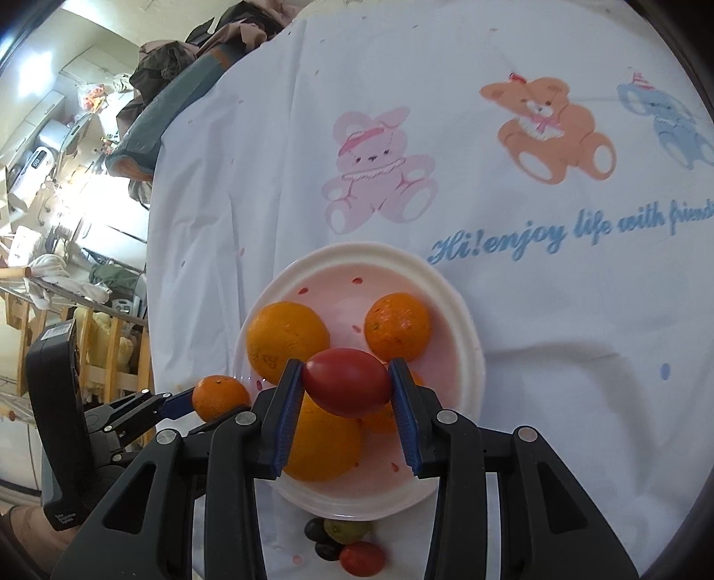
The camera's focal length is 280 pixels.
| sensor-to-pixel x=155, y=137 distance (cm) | 33.9 |
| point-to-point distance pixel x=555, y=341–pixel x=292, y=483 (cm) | 20.0 |
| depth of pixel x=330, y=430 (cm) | 14.0 |
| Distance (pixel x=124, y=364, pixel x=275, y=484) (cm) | 186.5 |
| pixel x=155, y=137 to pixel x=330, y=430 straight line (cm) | 52.5 |
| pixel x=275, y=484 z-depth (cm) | 16.8 |
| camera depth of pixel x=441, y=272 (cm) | 17.5 |
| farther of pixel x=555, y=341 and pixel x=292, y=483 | pixel x=292, y=483 |
